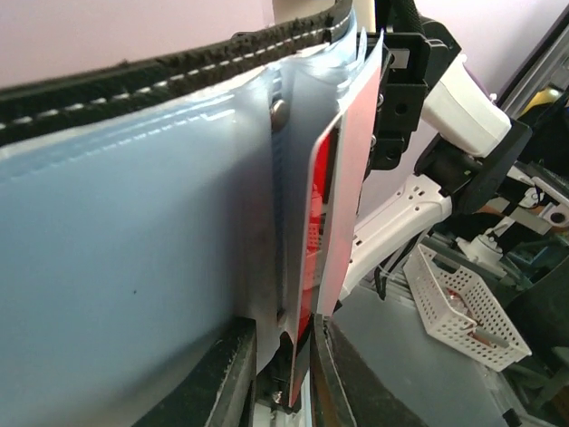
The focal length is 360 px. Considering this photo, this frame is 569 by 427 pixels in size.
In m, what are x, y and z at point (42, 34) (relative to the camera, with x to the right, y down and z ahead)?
(-0.433, -0.319, 0.619)

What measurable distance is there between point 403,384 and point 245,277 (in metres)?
0.620

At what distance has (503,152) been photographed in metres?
0.410

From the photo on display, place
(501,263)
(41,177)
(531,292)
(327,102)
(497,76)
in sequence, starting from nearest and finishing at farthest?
(41,177)
(327,102)
(497,76)
(501,263)
(531,292)

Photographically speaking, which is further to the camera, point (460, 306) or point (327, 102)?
point (460, 306)

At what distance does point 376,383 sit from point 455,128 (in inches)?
14.28

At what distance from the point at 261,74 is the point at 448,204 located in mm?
429

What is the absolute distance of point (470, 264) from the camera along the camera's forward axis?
1262mm

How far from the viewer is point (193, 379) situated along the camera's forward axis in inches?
2.47

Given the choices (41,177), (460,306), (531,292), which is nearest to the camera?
(41,177)

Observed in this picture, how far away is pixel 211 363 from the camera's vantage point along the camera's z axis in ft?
0.225

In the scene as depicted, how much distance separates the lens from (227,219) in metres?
0.071

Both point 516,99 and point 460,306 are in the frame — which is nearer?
point 516,99

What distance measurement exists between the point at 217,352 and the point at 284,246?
0.100 feet

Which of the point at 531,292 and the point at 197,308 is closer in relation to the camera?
the point at 197,308

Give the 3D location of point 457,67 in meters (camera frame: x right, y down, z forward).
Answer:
(0.150, -0.127, 0.306)

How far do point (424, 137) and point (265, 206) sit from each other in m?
0.699

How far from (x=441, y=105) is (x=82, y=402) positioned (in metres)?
0.353

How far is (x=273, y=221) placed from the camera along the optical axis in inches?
3.33

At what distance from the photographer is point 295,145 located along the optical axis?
0.076m

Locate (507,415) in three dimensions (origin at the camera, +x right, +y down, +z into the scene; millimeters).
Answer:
(407, 368, 649)

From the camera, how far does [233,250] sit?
0.076 metres

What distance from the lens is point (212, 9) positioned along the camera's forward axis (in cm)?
60.2
